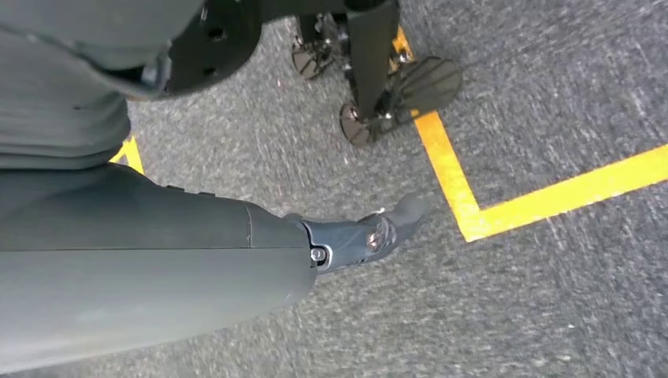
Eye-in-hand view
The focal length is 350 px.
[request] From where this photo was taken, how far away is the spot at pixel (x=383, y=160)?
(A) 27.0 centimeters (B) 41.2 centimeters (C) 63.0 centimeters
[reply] C
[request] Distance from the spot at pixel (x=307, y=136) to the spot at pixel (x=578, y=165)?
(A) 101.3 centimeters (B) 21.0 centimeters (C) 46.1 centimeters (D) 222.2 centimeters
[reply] C
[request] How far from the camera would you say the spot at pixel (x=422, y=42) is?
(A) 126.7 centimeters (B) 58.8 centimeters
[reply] B
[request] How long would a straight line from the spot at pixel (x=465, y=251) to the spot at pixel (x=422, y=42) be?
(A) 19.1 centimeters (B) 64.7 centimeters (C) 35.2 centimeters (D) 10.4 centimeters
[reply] C
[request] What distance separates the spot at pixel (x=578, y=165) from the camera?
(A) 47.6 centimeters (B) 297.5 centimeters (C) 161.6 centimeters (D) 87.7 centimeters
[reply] A
